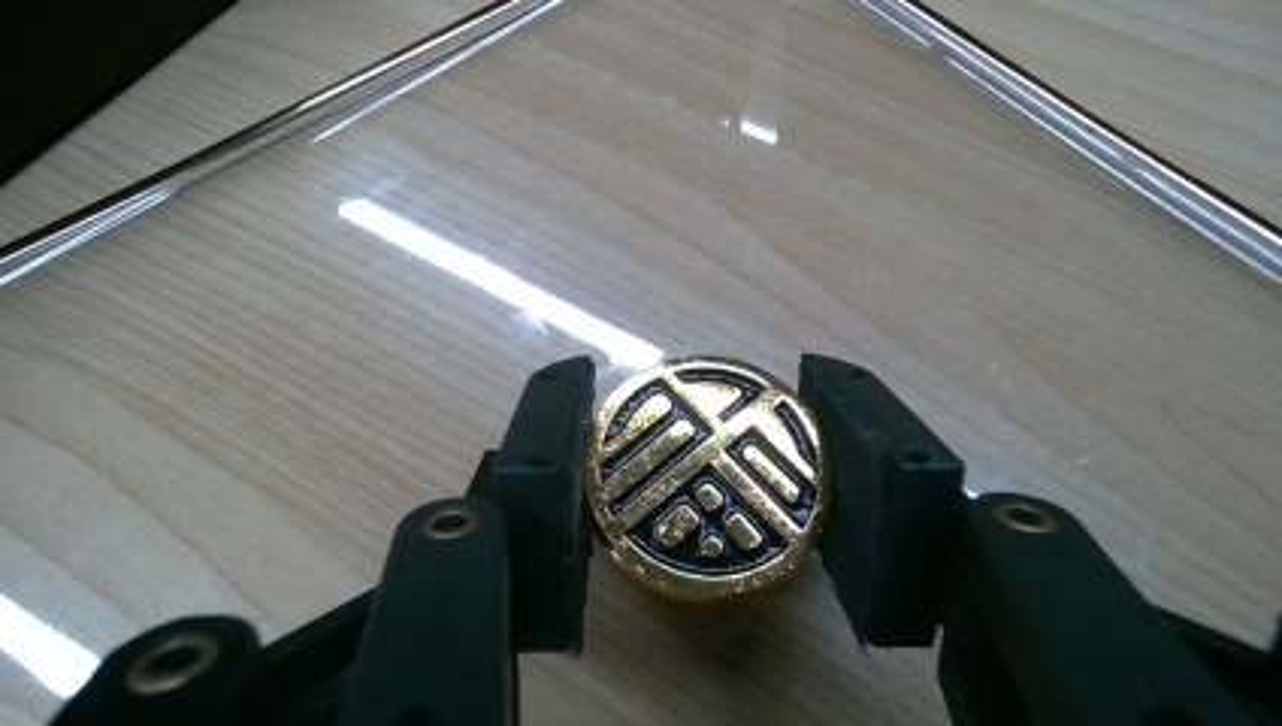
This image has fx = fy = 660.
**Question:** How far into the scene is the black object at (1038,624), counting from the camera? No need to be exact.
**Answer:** Maybe 6 cm.

